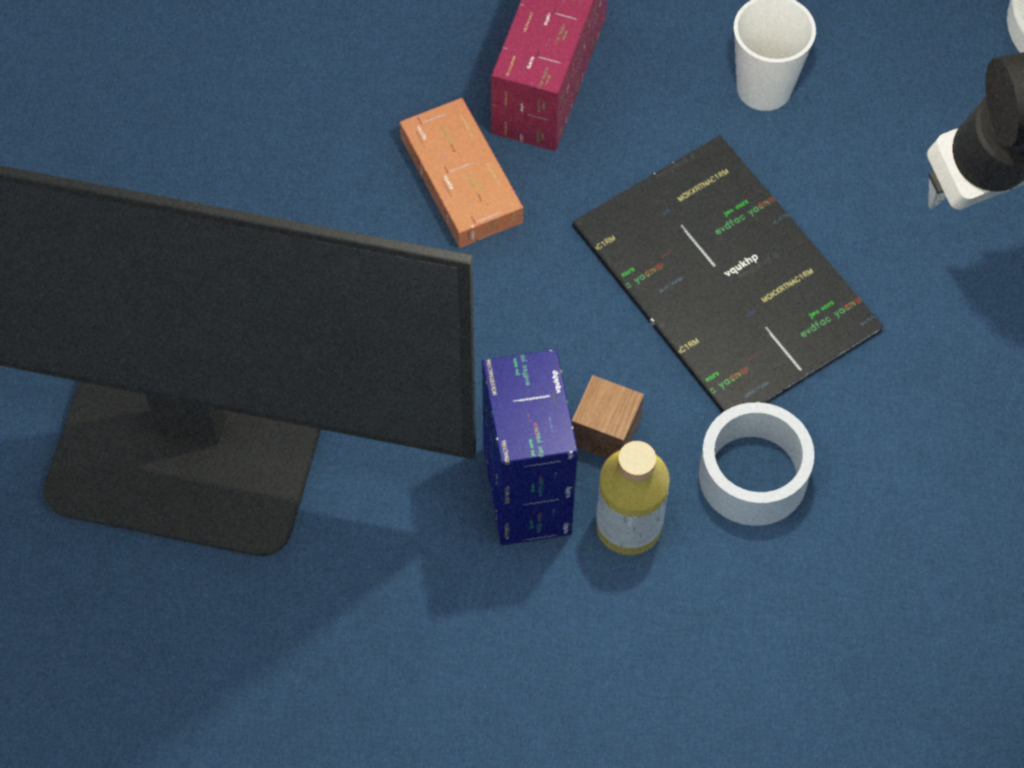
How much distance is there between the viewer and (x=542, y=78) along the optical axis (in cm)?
210.7

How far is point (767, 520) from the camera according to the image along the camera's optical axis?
6.576ft

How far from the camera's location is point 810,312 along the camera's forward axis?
6.877ft

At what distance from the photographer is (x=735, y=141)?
7.191 feet

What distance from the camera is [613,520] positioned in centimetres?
194.7

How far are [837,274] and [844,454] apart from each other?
0.578ft

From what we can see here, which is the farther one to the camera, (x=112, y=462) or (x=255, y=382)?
(x=112, y=462)

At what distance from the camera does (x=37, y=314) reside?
6.090ft

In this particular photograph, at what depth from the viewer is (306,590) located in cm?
198.1

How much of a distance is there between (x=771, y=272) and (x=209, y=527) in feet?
1.822

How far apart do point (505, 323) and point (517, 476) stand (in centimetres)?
25.6

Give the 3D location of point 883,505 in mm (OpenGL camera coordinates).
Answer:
(322, -105, -2021)

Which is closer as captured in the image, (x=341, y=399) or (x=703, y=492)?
(x=341, y=399)

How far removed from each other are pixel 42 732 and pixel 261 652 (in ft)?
0.625

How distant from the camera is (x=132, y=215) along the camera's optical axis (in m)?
1.680

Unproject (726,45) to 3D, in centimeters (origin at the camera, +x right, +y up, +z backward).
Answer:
(20.6, 32.5, -224.2)

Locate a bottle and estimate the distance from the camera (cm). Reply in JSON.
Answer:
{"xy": [632, 499], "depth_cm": 191.0}

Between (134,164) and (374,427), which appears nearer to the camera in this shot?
(374,427)
